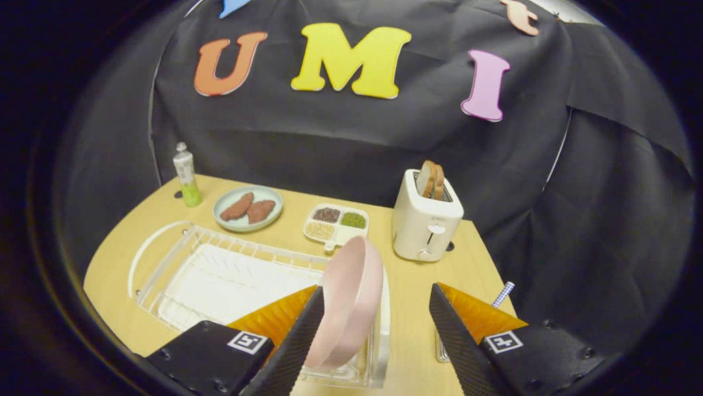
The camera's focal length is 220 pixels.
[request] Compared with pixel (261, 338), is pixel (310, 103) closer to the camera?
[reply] no
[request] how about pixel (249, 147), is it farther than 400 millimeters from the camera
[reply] yes
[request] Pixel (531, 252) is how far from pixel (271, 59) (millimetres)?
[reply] 1263
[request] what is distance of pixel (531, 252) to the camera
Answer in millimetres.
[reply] 612
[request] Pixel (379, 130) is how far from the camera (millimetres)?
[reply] 643
